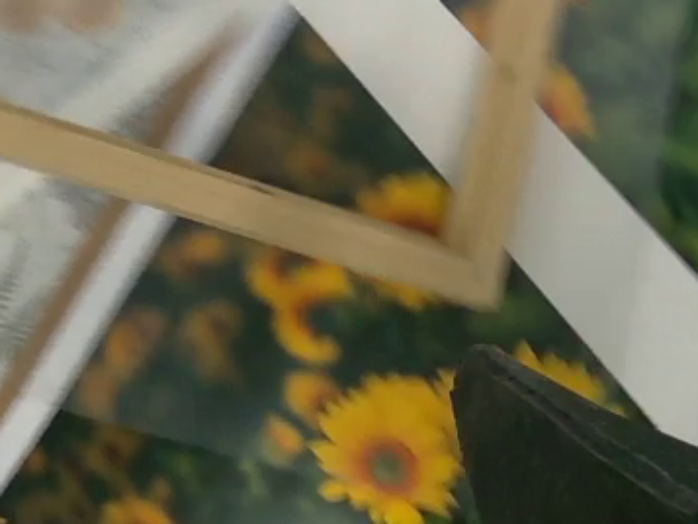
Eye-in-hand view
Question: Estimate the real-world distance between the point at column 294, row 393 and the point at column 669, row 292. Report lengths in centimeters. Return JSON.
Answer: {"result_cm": 15.7}

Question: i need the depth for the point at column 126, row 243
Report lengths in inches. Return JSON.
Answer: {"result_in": 15.1}

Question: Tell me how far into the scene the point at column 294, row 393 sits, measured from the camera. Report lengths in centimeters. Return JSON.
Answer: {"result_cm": 36.5}

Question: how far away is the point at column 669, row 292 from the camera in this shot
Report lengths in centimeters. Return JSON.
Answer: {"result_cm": 36.2}

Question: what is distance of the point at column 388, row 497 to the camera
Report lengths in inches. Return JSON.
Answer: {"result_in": 14.0}

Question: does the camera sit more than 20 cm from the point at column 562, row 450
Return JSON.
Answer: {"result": false}

